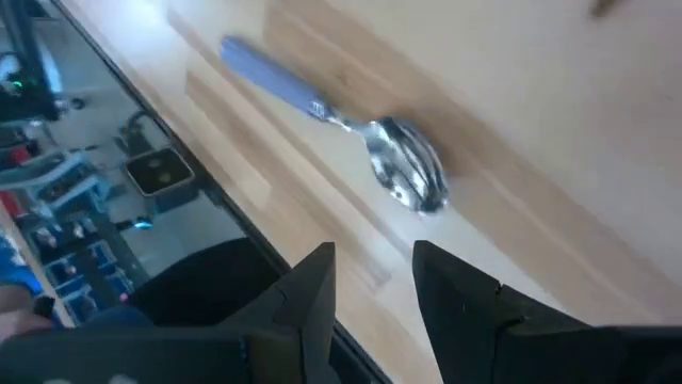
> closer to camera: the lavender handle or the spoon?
the spoon
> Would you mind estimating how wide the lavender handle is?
1.5 centimetres
